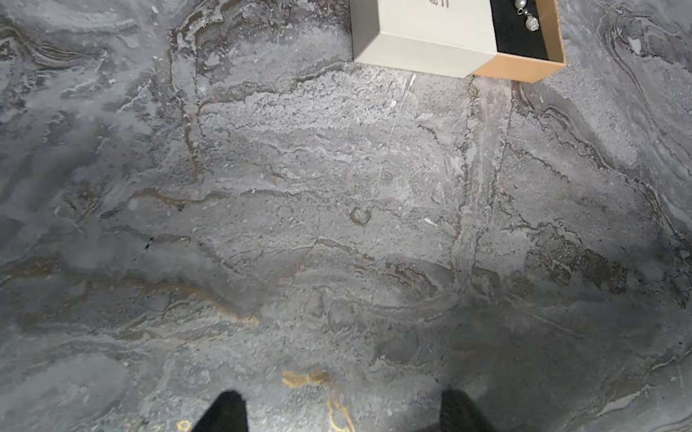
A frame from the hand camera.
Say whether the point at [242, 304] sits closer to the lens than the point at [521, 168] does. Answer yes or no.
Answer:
yes
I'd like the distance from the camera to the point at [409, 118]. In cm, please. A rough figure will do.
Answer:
Maybe 26 cm.
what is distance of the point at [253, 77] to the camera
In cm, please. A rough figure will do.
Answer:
Maybe 22 cm.
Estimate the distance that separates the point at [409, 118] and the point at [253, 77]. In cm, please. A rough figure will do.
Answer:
Best guess: 11 cm.
